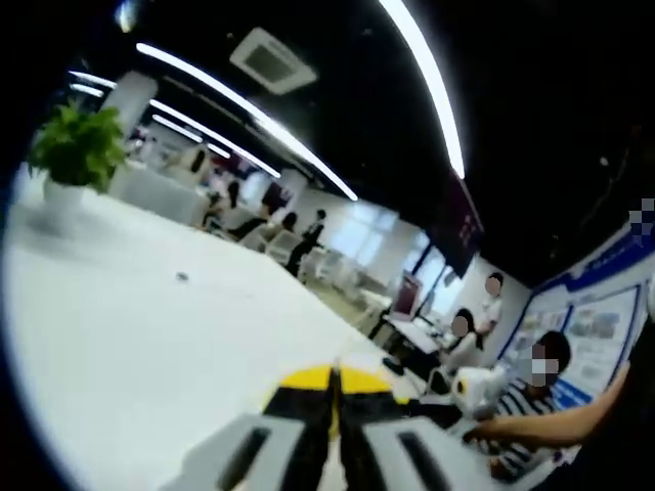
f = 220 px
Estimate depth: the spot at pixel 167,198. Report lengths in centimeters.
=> 80.6cm.
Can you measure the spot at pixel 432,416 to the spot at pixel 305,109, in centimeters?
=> Best guess: 399.2cm.
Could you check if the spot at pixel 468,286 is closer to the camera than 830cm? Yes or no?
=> yes
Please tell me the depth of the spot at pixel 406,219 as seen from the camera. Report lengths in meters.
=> 4.906m from the camera.
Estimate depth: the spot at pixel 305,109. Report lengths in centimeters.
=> 291.2cm, roughly.
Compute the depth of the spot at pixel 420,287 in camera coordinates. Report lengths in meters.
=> Maybe 1.130m.
